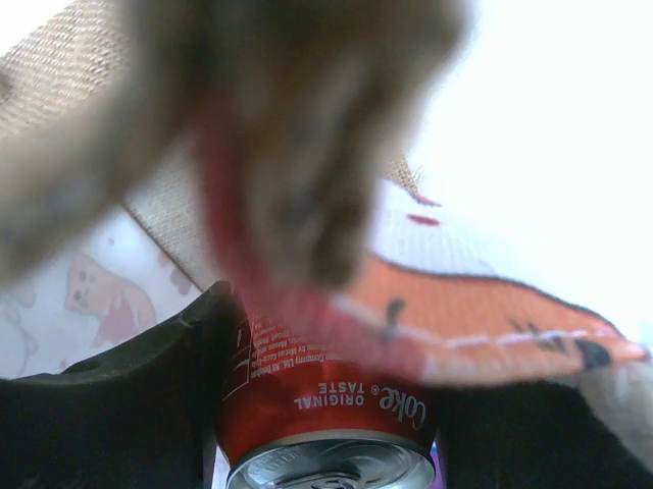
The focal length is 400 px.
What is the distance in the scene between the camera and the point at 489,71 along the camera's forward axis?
159mm

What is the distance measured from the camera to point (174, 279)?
212mm

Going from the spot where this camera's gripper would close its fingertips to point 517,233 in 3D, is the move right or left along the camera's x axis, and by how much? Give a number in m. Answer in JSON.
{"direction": "right", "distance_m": 0.098}

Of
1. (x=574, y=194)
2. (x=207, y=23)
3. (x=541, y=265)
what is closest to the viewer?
(x=207, y=23)

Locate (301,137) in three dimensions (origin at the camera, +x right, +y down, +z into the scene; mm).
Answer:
(-13, -46, 164)

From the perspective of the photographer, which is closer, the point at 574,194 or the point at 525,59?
the point at 525,59

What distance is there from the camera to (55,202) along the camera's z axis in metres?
0.159

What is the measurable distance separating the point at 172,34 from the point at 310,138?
0.061 metres

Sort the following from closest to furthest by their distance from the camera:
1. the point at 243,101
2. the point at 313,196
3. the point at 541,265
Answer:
the point at 243,101 < the point at 313,196 < the point at 541,265

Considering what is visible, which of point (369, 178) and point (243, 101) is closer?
point (243, 101)

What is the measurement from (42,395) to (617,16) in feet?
0.666

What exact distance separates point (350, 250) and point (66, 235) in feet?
0.392

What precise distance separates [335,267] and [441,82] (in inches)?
3.48

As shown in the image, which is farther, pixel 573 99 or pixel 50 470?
pixel 573 99

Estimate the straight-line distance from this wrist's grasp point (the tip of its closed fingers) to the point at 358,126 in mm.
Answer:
71

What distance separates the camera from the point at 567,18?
149mm

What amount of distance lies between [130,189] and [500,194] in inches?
6.85

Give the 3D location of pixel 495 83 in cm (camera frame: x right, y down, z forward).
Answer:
(6.6, -6.8, 16.3)

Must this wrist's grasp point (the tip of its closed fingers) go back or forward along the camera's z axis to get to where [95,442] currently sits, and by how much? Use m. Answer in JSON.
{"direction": "back", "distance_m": 0.119}

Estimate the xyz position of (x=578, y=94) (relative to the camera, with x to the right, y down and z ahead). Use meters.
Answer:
(0.104, -0.066, 0.167)

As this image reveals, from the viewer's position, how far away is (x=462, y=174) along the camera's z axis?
0.188 meters

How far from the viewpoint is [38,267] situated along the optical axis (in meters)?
0.149

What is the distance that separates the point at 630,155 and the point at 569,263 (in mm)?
65

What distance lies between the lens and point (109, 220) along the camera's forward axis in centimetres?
18.2

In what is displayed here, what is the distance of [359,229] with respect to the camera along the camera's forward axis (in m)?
0.186

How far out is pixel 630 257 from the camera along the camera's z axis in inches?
8.95

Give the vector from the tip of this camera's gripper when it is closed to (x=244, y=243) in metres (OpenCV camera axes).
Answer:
(-0.039, -0.018, 0.033)
